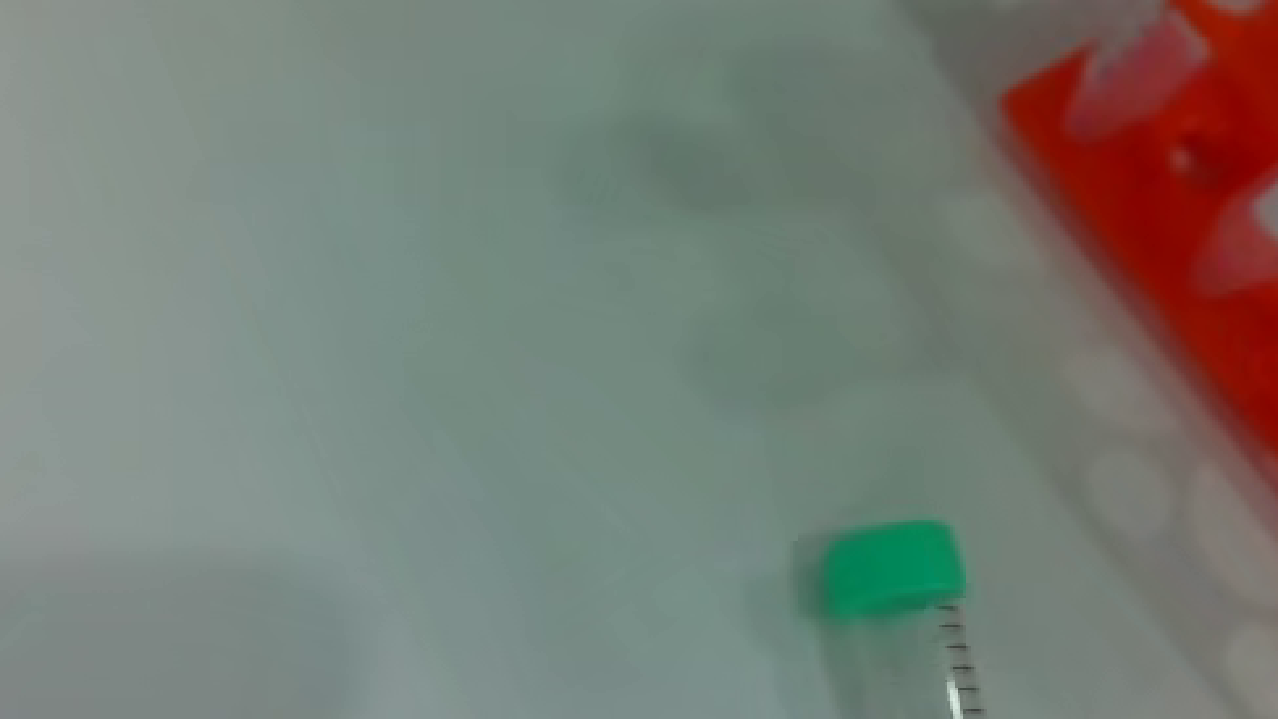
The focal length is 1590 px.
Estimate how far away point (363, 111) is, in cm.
24.7
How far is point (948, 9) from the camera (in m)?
0.296
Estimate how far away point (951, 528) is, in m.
0.251
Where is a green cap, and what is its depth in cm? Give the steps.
Position in the image: (890, 568)
Edges: (823, 580), (958, 557)
Size in pixels = √((958 − 823)² + (580 − 557)²) = 137 px
Real size ≈ 2.0 cm
Distance = focal length × real size ÷ size in pixels = 1590 × 2.0 ÷ 137 = 23.2 cm
